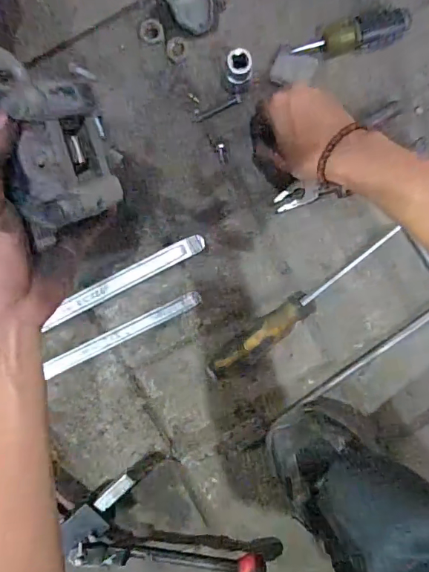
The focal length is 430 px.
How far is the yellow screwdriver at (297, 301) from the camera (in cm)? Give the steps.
Edge pixels: (208, 372), (401, 228)
Real size across the view ≈ 26.8 cm
Size in pixels = √((401 − 208)² + (372 − 228)²) = 241 px
Depth = focal length × real size / size in pixels = 430 × 26.8 / 241 = 47.8 cm
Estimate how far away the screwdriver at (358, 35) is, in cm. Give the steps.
Edge pixels: (290, 50), (411, 19)
Real size across the view ≈ 13.7 cm
Size in pixels = √((411 − 290)² + (50 − 19)²) = 125 px
Depth = focal length × real size / size in pixels = 430 × 13.7 / 125 = 47.1 cm
